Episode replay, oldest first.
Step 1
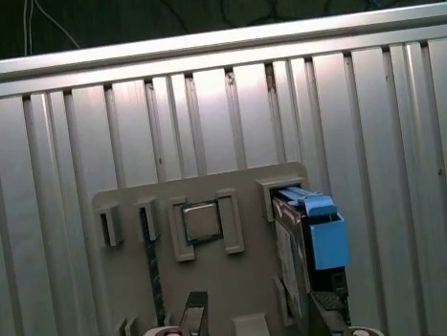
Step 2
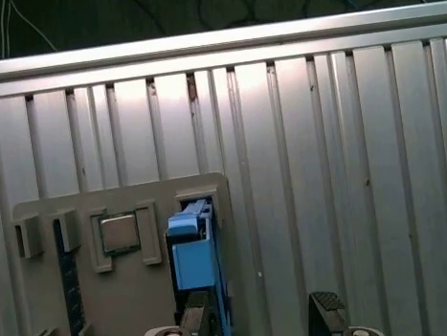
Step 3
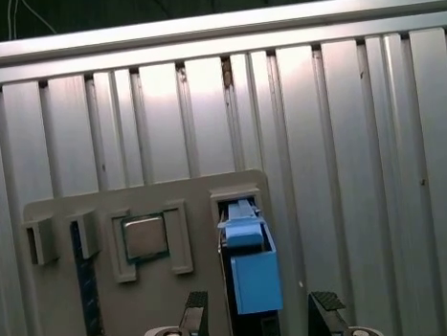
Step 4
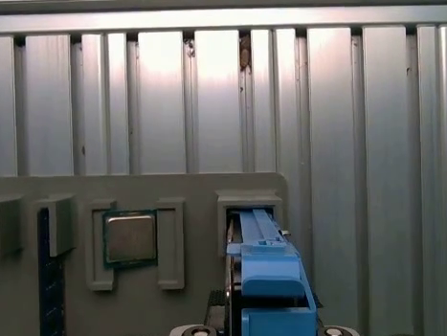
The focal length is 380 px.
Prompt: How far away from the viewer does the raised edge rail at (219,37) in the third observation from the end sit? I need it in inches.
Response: 14.6 in

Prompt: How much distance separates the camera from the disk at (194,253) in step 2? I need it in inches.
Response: 8.5 in

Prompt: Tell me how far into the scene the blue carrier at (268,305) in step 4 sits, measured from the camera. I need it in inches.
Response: 4.6 in

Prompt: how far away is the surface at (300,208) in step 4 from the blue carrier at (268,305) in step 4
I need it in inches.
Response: 6.3 in

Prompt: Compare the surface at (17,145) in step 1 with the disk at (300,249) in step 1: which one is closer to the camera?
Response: The disk at (300,249) in step 1

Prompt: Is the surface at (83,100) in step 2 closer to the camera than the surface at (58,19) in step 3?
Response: Yes

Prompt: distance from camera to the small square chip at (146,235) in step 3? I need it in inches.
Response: 12.4 in

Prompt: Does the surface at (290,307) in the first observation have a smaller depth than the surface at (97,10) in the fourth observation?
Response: No

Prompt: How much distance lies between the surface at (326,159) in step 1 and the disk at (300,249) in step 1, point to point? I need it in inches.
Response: 6.5 in

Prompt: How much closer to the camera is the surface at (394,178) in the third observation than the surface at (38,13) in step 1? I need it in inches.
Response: 34.7 in

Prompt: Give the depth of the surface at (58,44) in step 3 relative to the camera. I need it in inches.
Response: 12.9 in

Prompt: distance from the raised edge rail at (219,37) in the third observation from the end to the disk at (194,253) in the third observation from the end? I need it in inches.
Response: 9.3 in

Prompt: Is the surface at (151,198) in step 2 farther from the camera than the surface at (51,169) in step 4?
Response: Yes

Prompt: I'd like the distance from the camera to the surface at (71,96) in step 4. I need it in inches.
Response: 10.8 in

